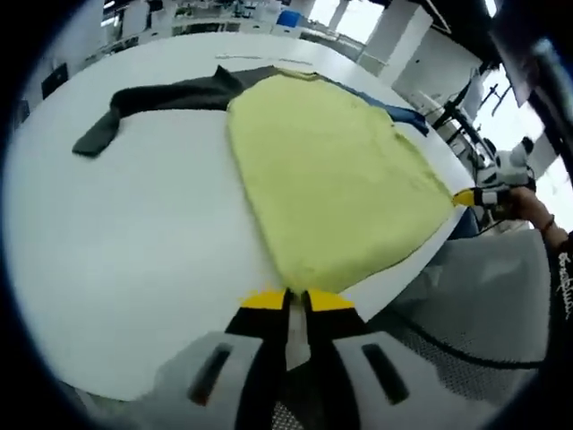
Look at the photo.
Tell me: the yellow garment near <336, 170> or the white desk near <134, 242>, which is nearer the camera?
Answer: white desk
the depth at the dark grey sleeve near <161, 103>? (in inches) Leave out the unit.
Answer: 7.5
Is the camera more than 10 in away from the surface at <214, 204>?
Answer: No
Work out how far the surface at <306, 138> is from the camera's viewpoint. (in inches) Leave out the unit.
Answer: 8.9
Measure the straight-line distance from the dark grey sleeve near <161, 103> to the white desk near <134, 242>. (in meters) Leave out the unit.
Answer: 0.208
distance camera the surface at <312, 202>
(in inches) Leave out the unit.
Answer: 7.0
